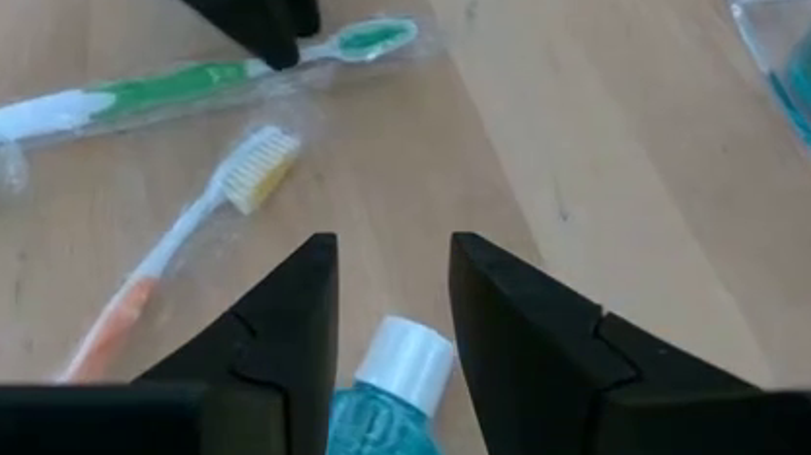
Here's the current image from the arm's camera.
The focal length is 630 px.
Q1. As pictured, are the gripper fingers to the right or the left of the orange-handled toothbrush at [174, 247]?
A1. right

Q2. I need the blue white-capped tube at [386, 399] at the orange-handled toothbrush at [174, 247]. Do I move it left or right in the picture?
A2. left

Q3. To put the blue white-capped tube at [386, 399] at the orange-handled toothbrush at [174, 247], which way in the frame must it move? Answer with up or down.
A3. up

